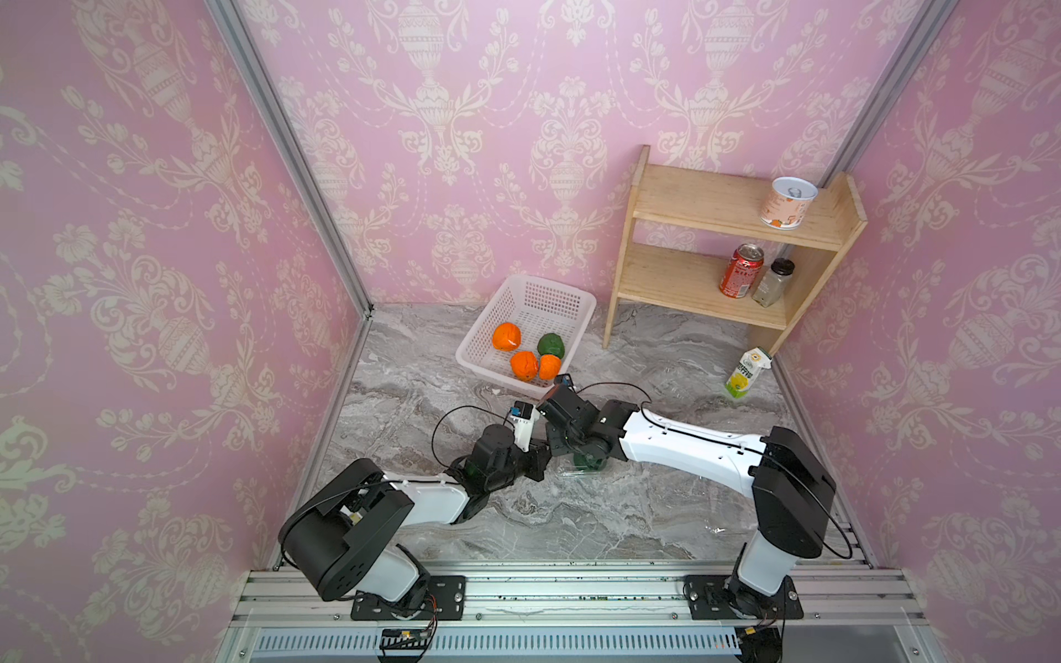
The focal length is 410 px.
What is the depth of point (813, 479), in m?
0.475
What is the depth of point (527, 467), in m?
0.779
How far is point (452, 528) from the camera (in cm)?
83.6
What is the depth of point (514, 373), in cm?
103.5
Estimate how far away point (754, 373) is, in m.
0.950
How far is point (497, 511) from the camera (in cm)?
85.6
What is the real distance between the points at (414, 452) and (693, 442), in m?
0.651
